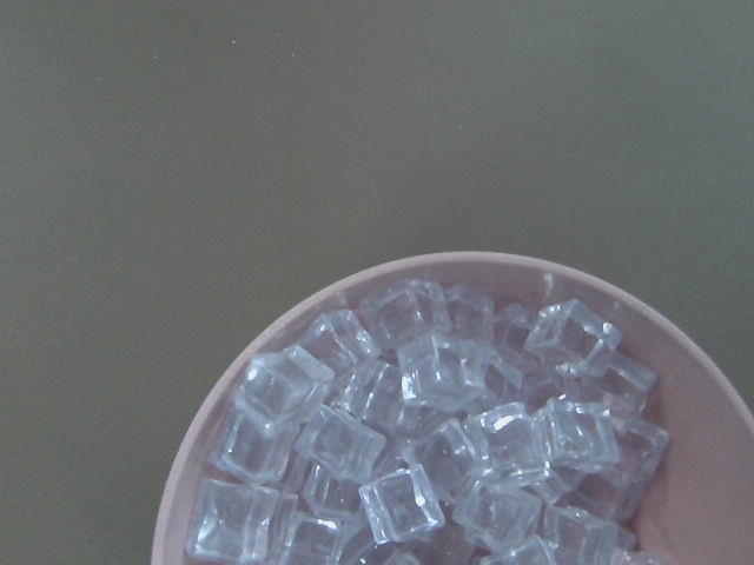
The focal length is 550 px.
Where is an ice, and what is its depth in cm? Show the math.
Position in the image: (402, 506)
Edges: (369, 519), (433, 493)
Span in the image = √((433 - 369)² + (519 - 493)²) = 69 px
Actual span ≈ 2.5 cm
Distance from the camera = focal length · actual span / span in the image = 550 · 2.5 / 69 = 19.9 cm
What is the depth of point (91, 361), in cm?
26.6
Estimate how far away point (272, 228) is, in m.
0.280
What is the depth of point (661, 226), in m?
0.285
